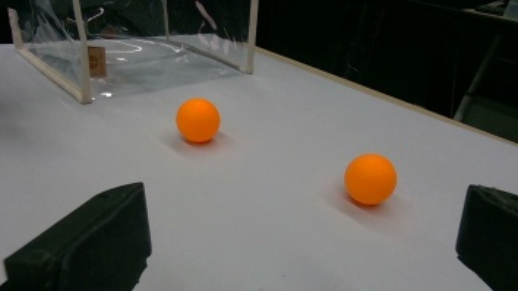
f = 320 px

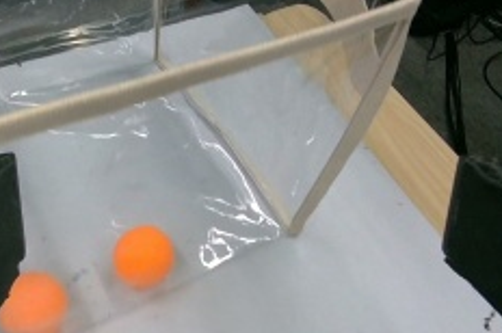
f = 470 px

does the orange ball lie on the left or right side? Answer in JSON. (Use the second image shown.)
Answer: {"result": "left"}
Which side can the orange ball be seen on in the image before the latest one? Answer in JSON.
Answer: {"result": "right"}
